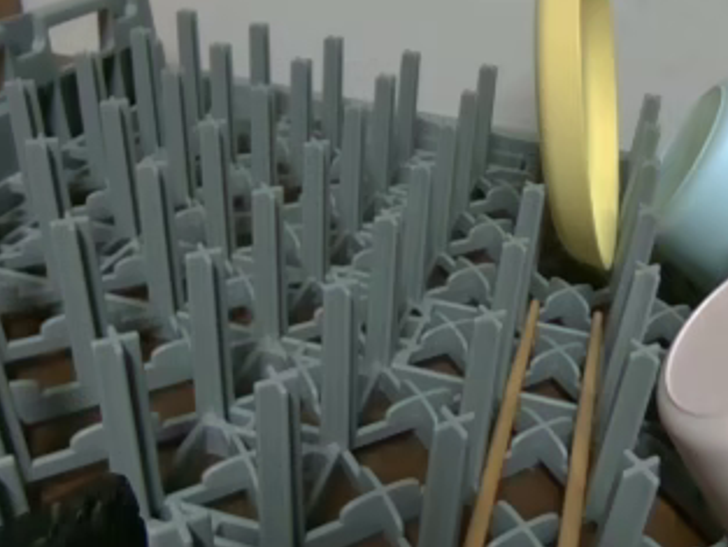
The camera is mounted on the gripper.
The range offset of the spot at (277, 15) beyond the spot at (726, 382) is 0.38 meters.
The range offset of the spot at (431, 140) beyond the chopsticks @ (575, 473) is 0.27 meters.
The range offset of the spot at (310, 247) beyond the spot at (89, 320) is 0.10 meters.
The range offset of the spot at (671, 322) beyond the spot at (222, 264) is 0.09 meters.
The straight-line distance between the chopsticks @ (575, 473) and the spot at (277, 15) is 0.47 meters.
